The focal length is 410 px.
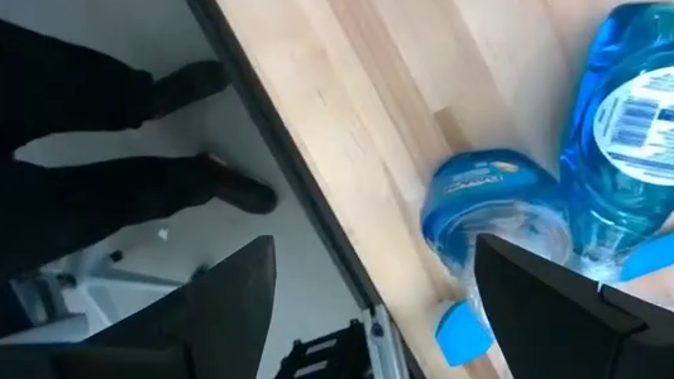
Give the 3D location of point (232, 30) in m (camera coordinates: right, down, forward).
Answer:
(-0.076, -0.115, 0.298)

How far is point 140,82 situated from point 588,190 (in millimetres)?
1121

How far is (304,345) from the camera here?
1.728ft

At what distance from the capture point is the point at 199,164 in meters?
1.165

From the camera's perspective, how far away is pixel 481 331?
0.923 ft

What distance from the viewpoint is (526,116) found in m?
0.259

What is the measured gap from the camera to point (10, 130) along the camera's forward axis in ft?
2.505

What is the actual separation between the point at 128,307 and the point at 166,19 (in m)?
0.999

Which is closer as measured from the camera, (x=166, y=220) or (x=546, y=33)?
(x=546, y=33)

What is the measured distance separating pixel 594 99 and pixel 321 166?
0.580ft

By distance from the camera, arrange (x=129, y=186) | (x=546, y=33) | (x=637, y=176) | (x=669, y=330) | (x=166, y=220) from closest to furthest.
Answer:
(x=669, y=330), (x=637, y=176), (x=546, y=33), (x=129, y=186), (x=166, y=220)

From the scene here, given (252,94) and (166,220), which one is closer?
(252,94)

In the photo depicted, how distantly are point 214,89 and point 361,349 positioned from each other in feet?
3.179

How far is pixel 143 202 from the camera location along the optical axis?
39.30 inches

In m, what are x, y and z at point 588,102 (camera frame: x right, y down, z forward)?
(0.138, -0.048, 0.222)

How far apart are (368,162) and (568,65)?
0.139 meters

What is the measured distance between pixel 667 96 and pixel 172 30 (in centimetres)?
127.6

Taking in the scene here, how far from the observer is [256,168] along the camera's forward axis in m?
1.253

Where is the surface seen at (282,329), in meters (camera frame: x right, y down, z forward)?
(-0.181, 0.467, 1.383)

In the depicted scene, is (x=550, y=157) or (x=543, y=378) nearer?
(x=543, y=378)

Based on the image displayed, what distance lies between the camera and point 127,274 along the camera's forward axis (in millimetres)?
1414

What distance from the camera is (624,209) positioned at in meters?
0.225

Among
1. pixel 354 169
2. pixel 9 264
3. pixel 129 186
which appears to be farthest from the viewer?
pixel 129 186
